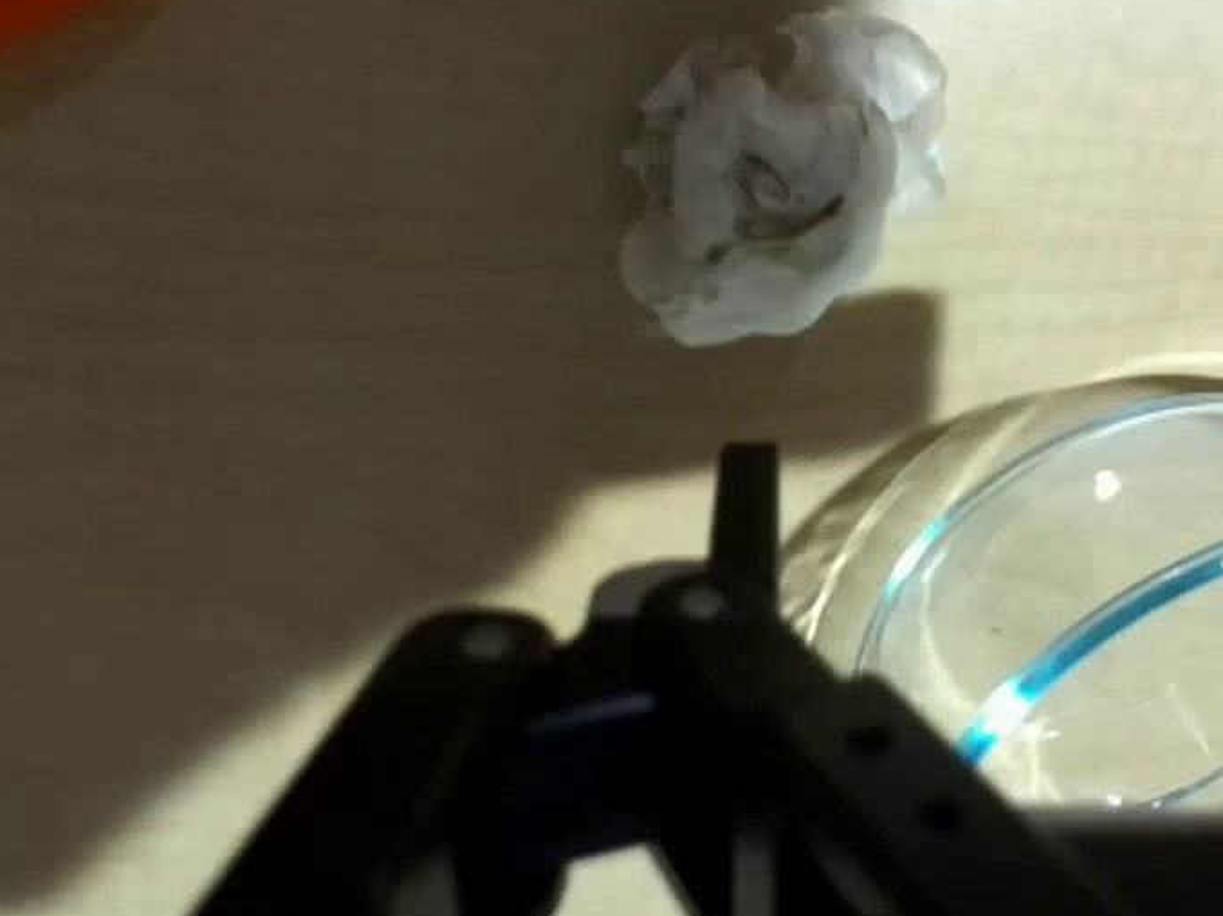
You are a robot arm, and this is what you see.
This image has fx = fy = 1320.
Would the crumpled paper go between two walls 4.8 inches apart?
yep
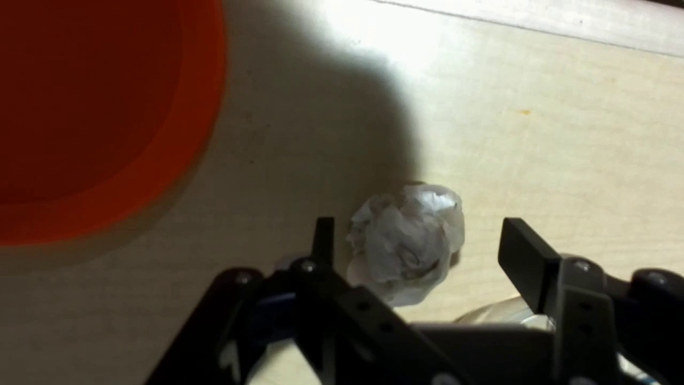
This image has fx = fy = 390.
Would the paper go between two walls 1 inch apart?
nope
